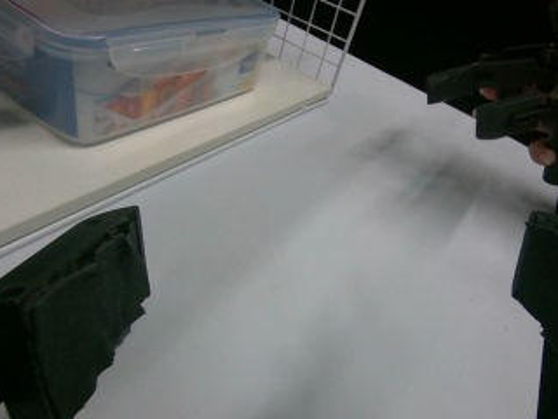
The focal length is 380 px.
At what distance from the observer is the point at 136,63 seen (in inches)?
8.49

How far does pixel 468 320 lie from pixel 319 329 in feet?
0.32

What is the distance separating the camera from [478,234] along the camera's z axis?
295mm

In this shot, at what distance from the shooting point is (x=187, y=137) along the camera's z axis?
26.6 cm

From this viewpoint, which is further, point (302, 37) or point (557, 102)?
point (302, 37)

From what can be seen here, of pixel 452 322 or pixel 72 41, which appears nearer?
pixel 72 41

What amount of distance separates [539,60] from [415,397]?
0.902ft

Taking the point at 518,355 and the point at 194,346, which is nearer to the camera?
the point at 194,346

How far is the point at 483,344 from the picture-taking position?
21.2 centimetres

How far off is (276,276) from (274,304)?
1.9cm

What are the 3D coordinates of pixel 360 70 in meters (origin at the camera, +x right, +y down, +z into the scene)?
(0.114, -0.194, 0.525)

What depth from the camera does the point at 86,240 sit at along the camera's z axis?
0.07 m

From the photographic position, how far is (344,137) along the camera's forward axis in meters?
0.36

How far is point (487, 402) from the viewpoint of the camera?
184 mm

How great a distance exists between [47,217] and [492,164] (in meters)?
0.41

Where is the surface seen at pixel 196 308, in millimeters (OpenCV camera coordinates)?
(-40, 47, 184)

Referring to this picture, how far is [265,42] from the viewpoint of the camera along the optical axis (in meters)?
0.31

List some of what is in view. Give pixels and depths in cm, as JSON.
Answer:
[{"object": "box", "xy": [112, 67], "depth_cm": 20.6}]
